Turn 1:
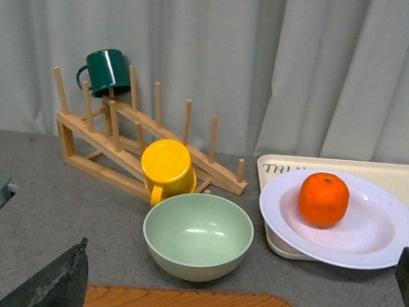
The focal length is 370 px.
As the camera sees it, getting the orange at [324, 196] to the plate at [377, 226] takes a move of 10.0cm right, 4.7cm down and 4.8cm forward.
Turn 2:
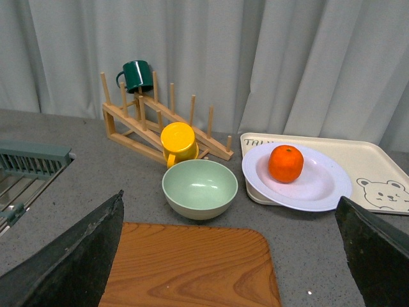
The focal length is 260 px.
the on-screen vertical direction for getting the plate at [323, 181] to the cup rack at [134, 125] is up
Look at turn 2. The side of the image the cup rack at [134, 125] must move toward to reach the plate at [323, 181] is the right.
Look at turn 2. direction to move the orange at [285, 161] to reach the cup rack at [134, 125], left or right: left
